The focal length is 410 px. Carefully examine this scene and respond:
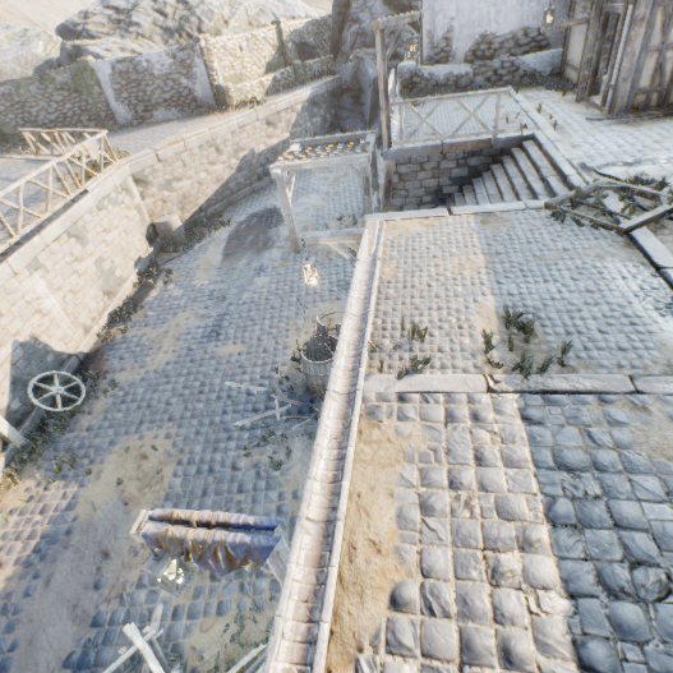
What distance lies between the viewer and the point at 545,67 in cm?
1502

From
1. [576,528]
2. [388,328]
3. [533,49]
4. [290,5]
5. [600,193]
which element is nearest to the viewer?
[576,528]

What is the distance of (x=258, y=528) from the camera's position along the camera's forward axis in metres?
3.91

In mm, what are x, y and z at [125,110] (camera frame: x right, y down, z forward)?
(-11236, -12038, 21858)

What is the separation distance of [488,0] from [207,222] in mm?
13626

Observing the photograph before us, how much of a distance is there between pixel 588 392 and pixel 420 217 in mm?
4938

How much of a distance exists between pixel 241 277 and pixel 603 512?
1258cm

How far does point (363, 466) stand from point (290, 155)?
12564mm

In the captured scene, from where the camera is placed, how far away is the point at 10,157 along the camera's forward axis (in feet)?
66.0

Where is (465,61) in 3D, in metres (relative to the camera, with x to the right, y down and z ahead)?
(5.06, -10.77, 16.10)

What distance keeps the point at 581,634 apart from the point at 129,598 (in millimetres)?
6586

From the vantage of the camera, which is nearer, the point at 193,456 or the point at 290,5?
the point at 193,456

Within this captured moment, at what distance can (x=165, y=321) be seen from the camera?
12697 mm

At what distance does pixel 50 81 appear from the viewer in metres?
21.0

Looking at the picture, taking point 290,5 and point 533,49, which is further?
point 290,5

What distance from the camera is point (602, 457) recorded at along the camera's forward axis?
3.66 metres

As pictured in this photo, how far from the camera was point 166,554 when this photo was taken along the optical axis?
4.39 metres

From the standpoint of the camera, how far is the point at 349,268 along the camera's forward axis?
531 inches

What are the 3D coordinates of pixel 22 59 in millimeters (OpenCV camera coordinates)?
(-17578, -15492, 22962)

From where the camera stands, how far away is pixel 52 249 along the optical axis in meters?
11.2

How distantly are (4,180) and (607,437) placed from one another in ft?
70.7

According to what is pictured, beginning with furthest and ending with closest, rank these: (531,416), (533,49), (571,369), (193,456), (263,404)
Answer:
(533,49)
(263,404)
(193,456)
(571,369)
(531,416)

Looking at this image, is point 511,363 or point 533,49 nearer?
point 511,363
